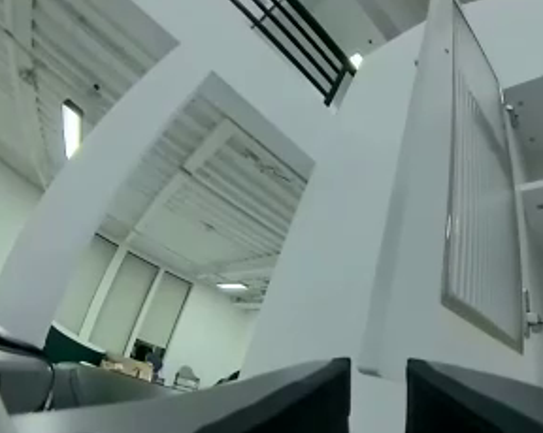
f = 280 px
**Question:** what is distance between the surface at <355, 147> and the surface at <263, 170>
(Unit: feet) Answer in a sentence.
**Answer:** The straight-line distance between the surface at <355, 147> and the surface at <263, 170> is 3.8 ft.

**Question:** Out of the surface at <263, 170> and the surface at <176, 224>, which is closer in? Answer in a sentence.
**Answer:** Looking at the surface at <263, 170> and the surface at <176, 224>, the camera sits closer to the surface at <263, 170>.

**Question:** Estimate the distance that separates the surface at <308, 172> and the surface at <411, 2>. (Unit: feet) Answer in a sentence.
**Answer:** A straight line from the surface at <308, 172> to the surface at <411, 2> would be 11.8 ft long.

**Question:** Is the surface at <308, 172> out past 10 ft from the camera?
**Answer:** no

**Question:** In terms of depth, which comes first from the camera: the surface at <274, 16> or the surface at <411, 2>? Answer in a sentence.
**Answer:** Of the surface at <274, 16> and the surface at <411, 2>, the one in front from the camera's view is the surface at <274, 16>.

